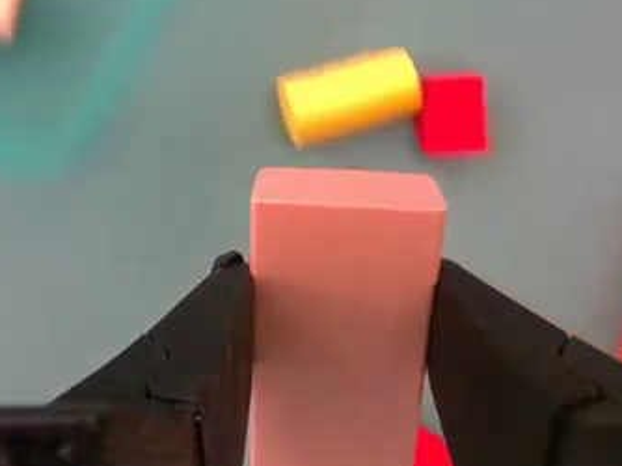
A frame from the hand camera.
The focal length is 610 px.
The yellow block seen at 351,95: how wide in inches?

1.3 in.

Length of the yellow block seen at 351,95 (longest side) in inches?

2.5 in.

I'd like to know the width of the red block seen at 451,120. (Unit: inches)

1.3 in.

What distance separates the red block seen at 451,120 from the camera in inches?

11.2 in.

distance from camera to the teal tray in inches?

10.9 in.

